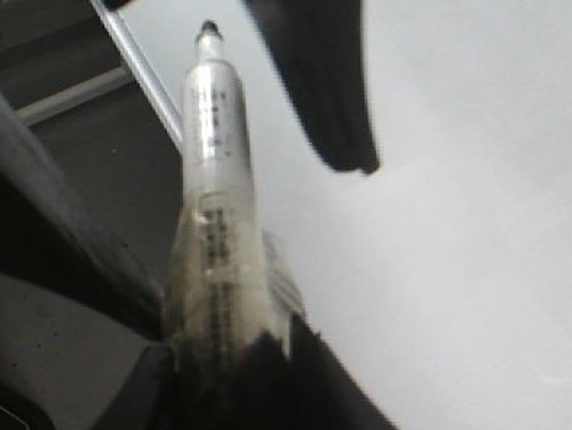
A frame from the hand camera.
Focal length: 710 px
(1) How far from the point at 47,420 is the marker at 209,182, in millimeters? Reply in plain English.
Solution: ~990 mm
(2) what's the real distance the point at 334,58 to the point at 404,114
Give it in millimeters. Reply in plain English.
Solution: It's about 230 mm.
(3) I'm trying to figure out how much farther back the point at 144,156 is than the point at 334,58. Any idea, in millimeters? Reply in plain English.
Solution: That's about 1078 mm.
(4) Can you tell how far the marker at 209,182 is from the camera, in millimeters? Reply in plain English.
Solution: 140 mm, roughly.
